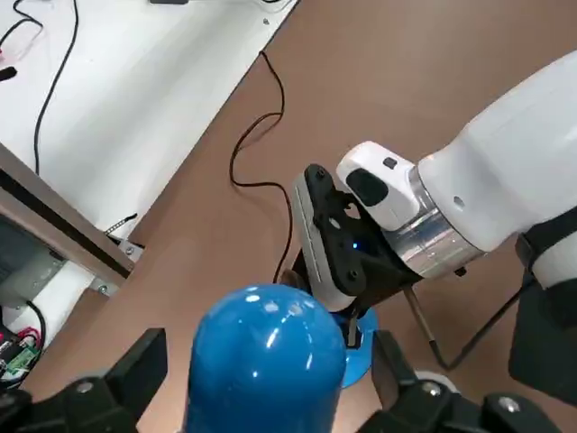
[request] Tell me the distance between the camera and the blue lampshade @ x=265, y=360.
1: 7.0 centimeters 2: 11.9 centimeters 3: 4.2 centimeters
[reply] 2: 11.9 centimeters
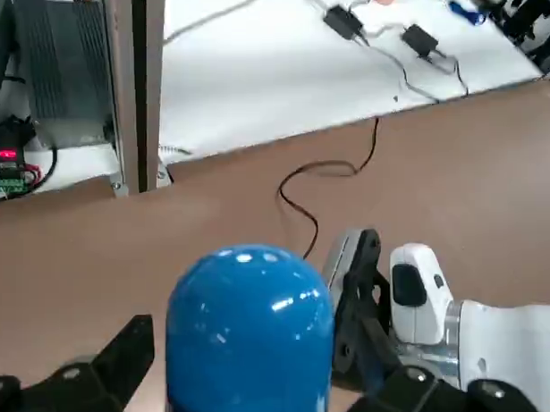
[request] Tell me the distance between the camera and the blue lampshade @ x=249, y=339.
1: 11.1 centimeters 2: 21.0 centimeters 3: 39.9 centimeters 4: 75.8 centimeters
[reply] 1: 11.1 centimeters
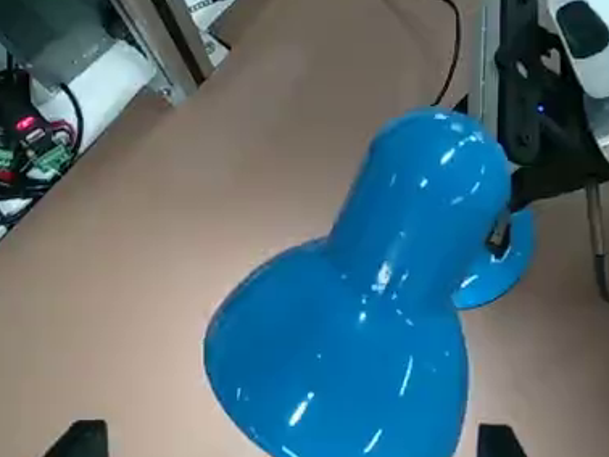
[request] Tell me the distance between the camera and the surface at x=487, y=229.
1: 23.6 centimeters 2: 36.0 centimeters
[reply] 1: 23.6 centimeters
